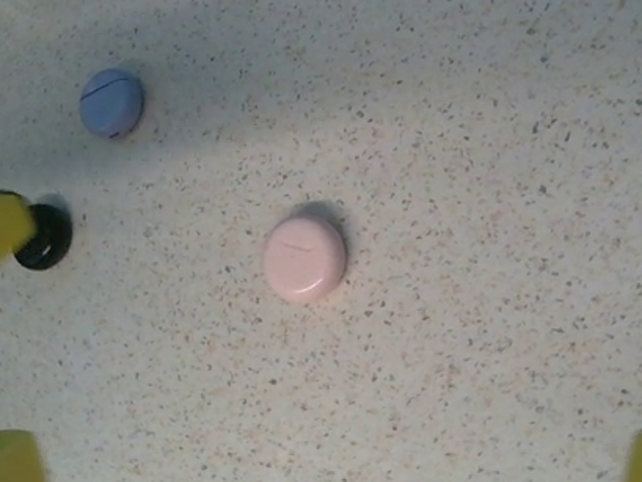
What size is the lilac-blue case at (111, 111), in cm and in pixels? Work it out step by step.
Physical size ≈ 4.9 cm
Opposite edges: (111, 68), (111, 137)
Size in the image = 137 − 68 = 69 px
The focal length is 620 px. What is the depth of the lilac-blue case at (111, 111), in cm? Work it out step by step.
Distance = focal length × physical size / size in the image = 620 × 4.9 / 69 = 44.0 cm
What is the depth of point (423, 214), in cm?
32.8
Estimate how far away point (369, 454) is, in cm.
32.1
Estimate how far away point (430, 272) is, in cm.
32.1
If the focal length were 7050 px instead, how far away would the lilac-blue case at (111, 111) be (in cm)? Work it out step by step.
Distance = focal length × physical size / size in the image = 7050 × 4.9 / 69 = 500.7 cm
